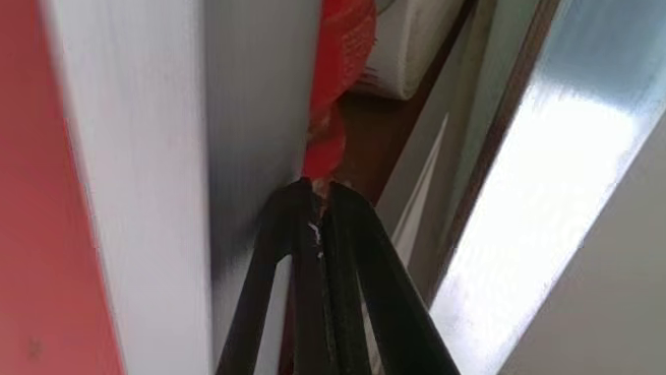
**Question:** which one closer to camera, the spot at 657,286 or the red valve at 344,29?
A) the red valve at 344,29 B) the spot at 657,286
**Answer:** A)

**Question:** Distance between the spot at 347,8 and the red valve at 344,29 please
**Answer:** 1.0 centimetres

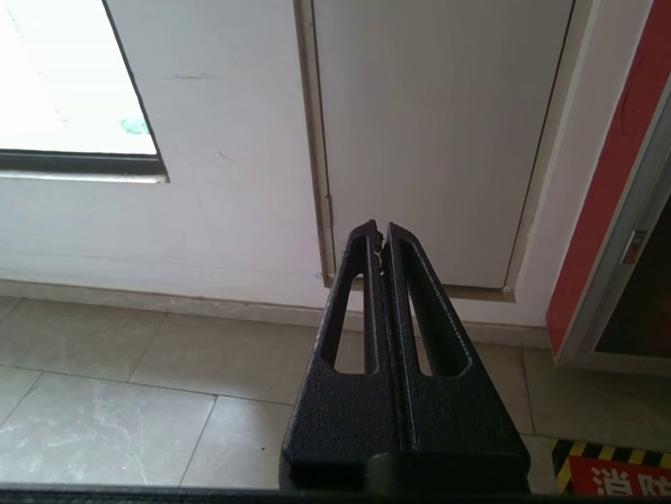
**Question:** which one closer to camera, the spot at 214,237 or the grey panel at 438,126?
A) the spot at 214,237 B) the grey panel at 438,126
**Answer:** B)

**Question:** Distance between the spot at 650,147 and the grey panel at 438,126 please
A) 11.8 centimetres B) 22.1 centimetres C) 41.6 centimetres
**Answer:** C)

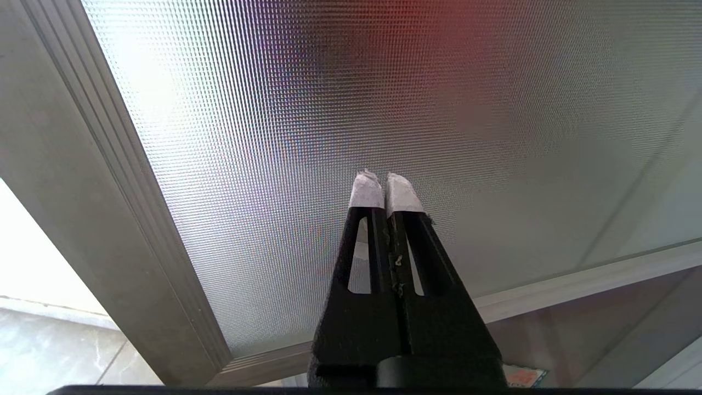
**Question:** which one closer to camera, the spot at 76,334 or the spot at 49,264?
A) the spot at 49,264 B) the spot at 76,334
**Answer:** A)

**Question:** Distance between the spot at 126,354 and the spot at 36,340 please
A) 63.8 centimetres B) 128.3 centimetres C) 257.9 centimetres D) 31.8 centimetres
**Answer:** D)

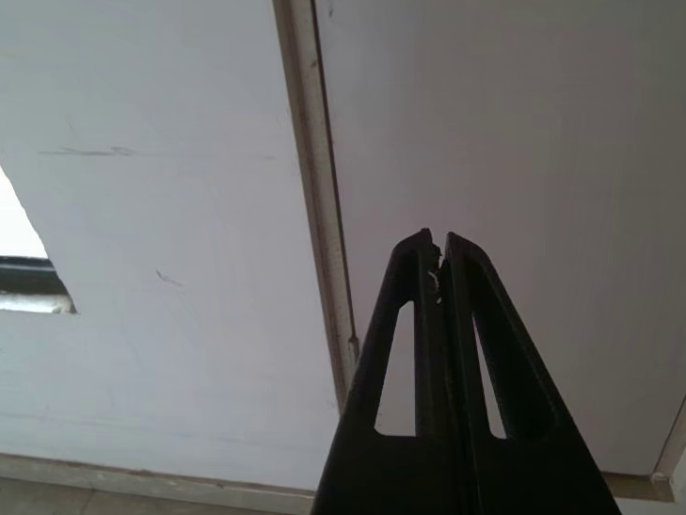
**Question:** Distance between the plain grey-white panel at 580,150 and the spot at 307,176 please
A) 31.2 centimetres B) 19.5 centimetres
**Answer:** A)

